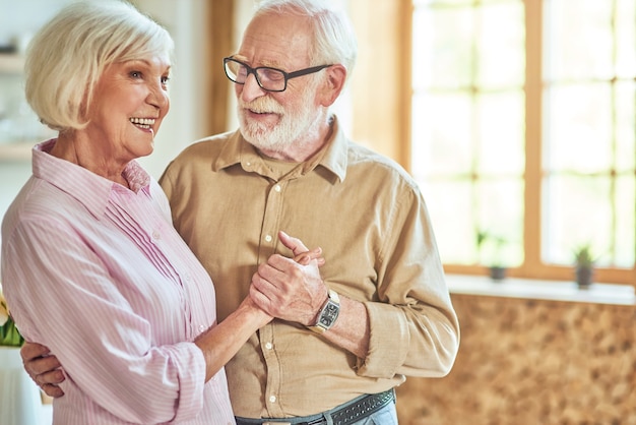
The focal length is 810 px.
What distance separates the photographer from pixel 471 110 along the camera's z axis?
4047 mm

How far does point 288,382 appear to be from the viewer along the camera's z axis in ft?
5.93

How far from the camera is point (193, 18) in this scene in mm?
4246

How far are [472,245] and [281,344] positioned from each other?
7.92 ft

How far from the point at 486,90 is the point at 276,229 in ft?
7.83

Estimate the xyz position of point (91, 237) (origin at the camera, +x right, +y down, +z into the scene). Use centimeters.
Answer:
(-41, 5, 147)

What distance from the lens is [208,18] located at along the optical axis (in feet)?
14.1

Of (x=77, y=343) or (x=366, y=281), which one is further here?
(x=366, y=281)

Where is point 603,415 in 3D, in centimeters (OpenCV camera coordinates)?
(117, 83, 330)

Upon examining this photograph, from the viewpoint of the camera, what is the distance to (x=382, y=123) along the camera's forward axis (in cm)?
412

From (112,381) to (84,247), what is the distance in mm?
244

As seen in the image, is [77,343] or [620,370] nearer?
[77,343]

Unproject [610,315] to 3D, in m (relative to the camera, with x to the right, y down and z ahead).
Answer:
(1.19, 0.42, 3.29)

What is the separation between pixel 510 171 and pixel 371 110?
754 mm

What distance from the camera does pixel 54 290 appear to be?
140cm

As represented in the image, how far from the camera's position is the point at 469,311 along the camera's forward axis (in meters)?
3.57

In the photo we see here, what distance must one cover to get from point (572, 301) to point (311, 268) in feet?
6.41

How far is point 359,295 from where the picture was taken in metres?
1.89

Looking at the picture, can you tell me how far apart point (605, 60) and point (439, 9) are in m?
0.88

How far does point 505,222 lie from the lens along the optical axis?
395cm

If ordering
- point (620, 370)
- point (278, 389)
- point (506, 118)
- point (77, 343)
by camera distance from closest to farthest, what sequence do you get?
point (77, 343) < point (278, 389) < point (620, 370) < point (506, 118)

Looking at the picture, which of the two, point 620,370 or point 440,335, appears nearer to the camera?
point 440,335

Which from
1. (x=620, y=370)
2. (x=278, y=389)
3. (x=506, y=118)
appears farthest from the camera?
(x=506, y=118)
